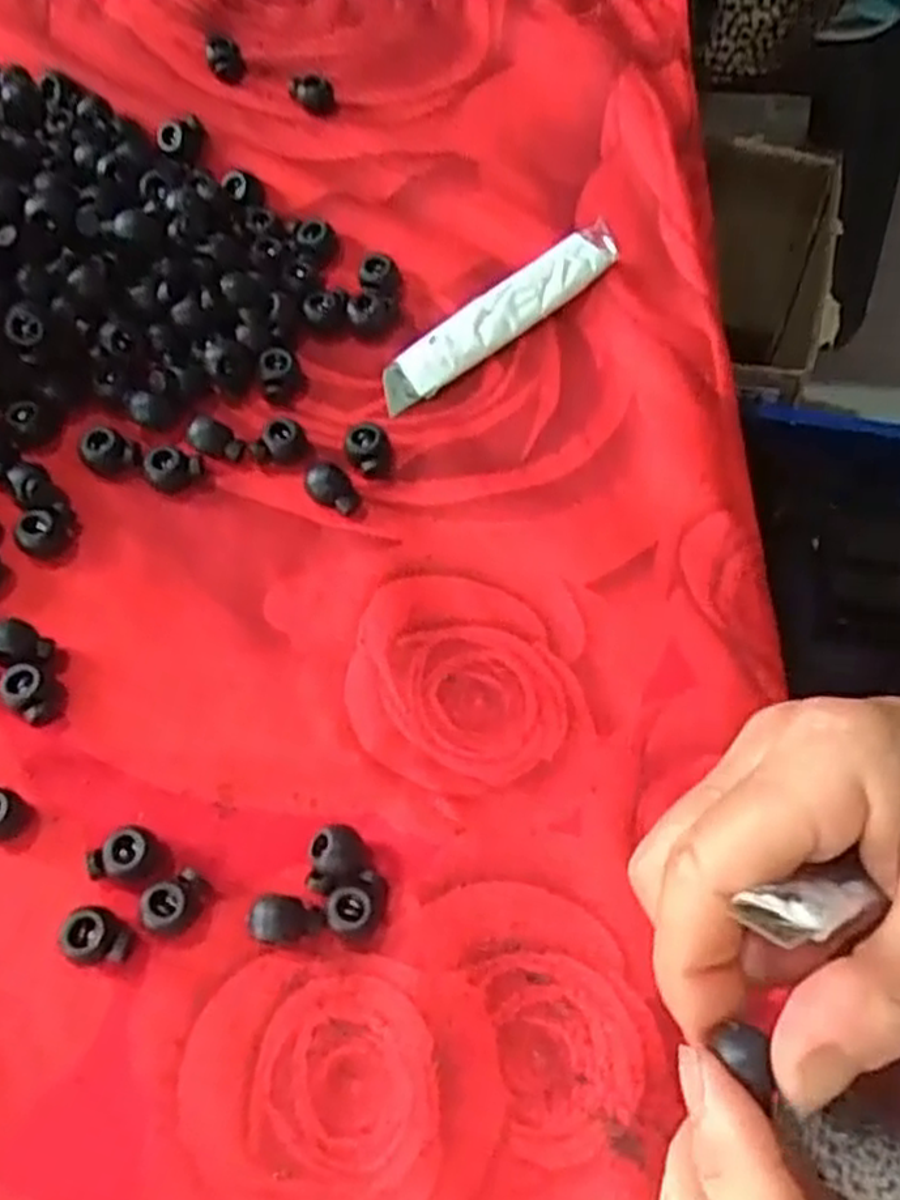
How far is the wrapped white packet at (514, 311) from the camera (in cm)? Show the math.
Endpoints: (384, 396), (612, 239)
Real size: about 10.2 cm
Apparent size = sqrt((612 - 384)^2 + (396 - 239)^2) = 277 px
Focal length: about 930 px
Distance from the camera = focal length * real size / apparent size = 930 * 10.2 / 277 = 34.2 cm
